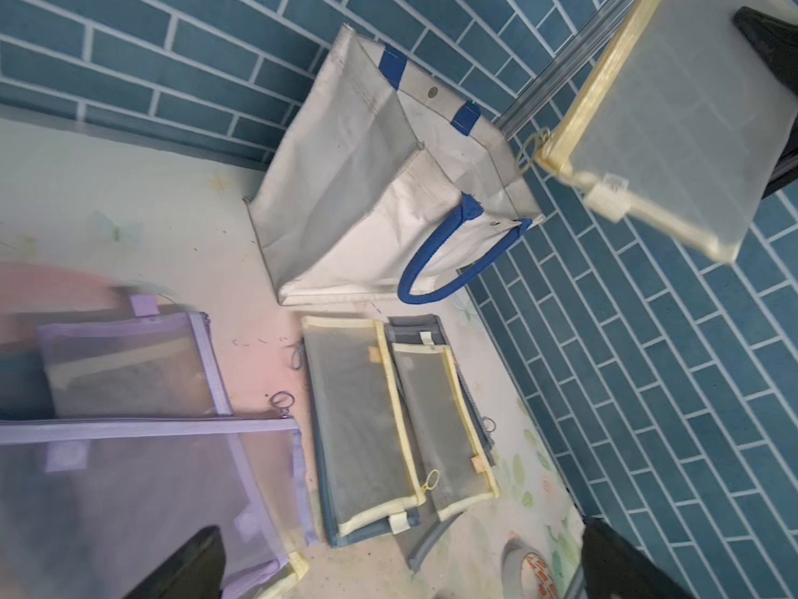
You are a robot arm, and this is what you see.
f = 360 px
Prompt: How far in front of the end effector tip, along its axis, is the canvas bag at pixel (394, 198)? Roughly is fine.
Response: 0.31 m or so.

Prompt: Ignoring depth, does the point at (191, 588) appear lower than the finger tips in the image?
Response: Yes.

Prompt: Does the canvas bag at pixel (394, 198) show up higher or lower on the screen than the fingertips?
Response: In the photo, the canvas bag at pixel (394, 198) appears higher than the fingertips.

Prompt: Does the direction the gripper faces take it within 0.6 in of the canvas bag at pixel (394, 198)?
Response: no

